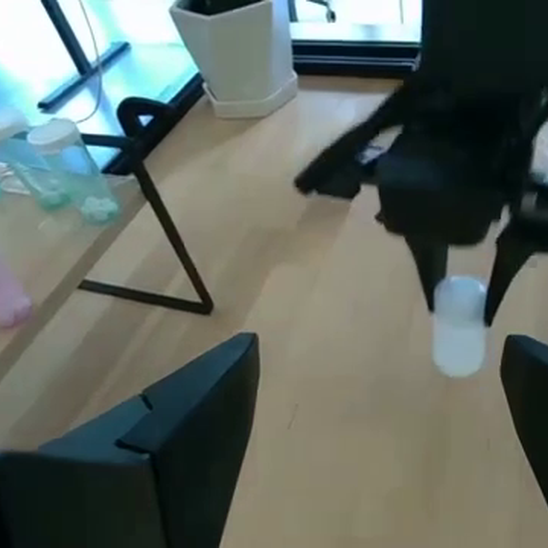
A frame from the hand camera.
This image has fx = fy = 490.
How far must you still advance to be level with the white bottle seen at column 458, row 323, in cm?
18 cm

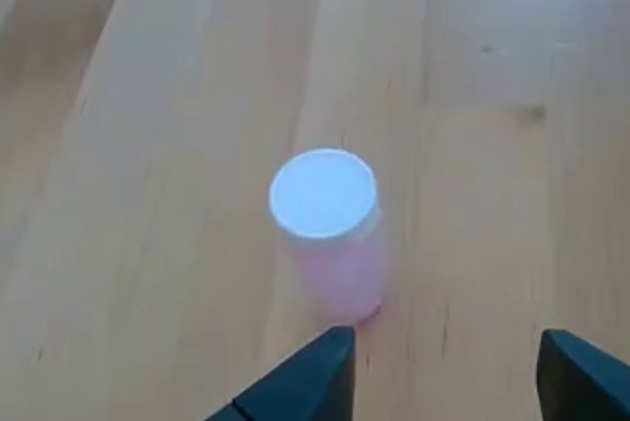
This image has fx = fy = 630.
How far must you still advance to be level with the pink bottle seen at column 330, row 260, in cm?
5 cm

